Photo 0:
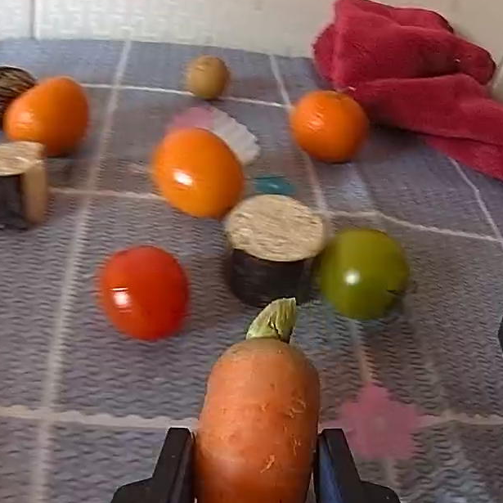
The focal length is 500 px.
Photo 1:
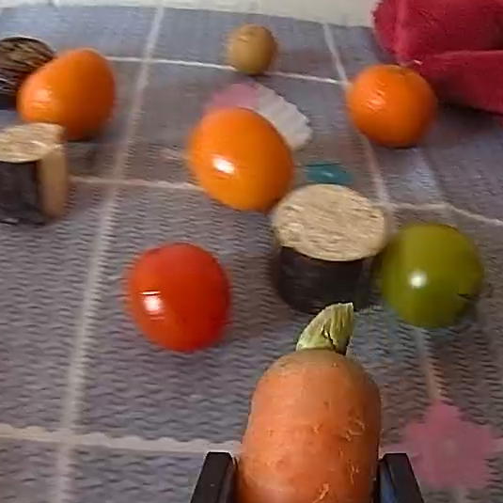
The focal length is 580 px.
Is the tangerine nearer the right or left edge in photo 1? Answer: right
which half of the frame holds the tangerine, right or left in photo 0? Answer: right
